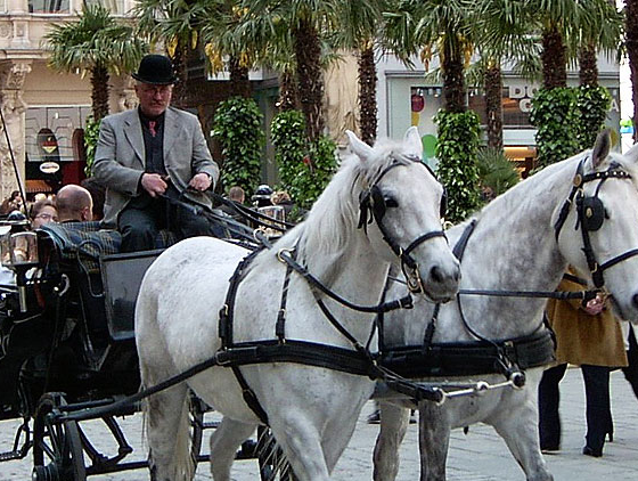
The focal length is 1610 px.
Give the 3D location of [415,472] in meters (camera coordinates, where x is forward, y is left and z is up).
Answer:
(10.95, -0.66, -1.58)

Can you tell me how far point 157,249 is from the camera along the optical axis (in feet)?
28.9

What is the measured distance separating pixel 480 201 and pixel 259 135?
5.54 meters

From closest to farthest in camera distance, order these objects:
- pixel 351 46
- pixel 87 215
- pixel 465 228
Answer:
pixel 465 228 < pixel 87 215 < pixel 351 46

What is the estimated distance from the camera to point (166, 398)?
7883 millimetres

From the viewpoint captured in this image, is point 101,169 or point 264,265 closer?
point 264,265

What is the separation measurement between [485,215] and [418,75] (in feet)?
117

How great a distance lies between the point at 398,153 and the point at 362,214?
0.96 ft

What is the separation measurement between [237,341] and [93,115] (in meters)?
31.1

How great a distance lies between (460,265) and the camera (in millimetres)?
7478

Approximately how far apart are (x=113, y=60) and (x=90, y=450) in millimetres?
26717

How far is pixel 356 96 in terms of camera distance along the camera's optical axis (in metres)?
41.7

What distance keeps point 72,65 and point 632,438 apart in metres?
25.1

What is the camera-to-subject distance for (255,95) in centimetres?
4398

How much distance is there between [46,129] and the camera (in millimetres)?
41673

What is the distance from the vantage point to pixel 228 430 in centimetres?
805

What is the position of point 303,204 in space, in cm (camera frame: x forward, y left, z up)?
(2470, 23, 55)

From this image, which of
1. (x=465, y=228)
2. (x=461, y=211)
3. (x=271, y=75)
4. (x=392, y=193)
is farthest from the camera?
(x=271, y=75)

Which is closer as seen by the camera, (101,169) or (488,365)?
(488,365)

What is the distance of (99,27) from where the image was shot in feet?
117

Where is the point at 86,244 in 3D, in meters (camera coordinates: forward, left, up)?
(8.68, 1.24, -0.02)

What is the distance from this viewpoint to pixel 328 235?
264 inches

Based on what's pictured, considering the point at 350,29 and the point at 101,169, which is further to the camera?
the point at 350,29
